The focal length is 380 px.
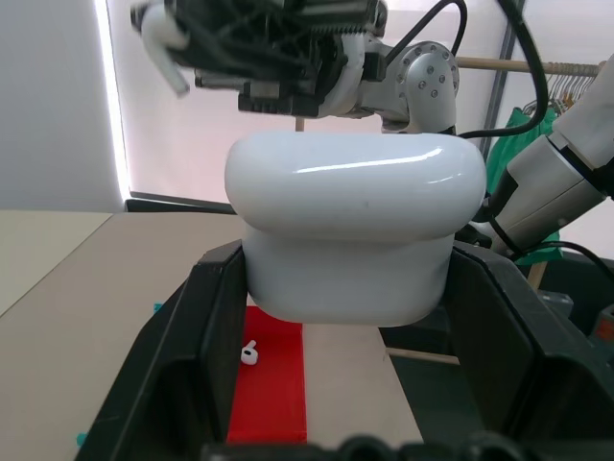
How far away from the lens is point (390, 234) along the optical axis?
0.077 m

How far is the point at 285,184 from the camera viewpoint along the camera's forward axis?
7.4cm

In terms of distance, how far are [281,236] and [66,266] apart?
0.540 meters

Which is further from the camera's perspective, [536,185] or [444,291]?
[536,185]

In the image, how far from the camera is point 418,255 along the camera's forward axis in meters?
0.084

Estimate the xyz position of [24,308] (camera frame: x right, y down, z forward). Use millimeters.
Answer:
(-317, 86, 418)

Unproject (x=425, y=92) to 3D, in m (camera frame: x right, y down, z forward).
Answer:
(0.094, -0.111, 0.298)

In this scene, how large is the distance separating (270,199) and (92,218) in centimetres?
71.5

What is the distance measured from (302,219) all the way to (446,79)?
27.6 centimetres

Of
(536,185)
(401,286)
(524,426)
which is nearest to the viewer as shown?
(524,426)

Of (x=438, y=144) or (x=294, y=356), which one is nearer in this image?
(x=438, y=144)

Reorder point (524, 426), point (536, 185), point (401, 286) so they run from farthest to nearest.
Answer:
point (536, 185)
point (401, 286)
point (524, 426)

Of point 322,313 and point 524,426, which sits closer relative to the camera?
point 524,426

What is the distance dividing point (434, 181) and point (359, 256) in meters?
0.024

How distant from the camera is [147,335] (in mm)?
65

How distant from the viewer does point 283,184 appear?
0.244 feet

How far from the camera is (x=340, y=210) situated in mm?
74

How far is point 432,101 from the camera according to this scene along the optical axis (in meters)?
0.303

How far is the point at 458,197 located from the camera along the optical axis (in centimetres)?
7.3

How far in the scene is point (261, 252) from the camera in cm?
8.8

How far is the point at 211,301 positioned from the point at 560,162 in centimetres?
30.3

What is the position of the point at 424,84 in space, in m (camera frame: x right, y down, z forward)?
(0.092, -0.116, 0.294)

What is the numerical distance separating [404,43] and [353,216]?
26.3 centimetres
